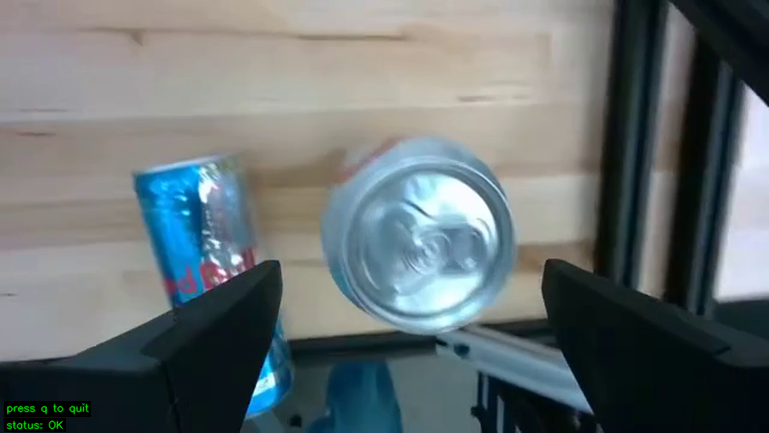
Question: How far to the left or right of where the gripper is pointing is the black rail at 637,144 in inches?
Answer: right 6.1

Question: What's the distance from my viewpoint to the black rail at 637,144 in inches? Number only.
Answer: 10.0

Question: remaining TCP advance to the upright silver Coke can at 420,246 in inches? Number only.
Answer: 1.5

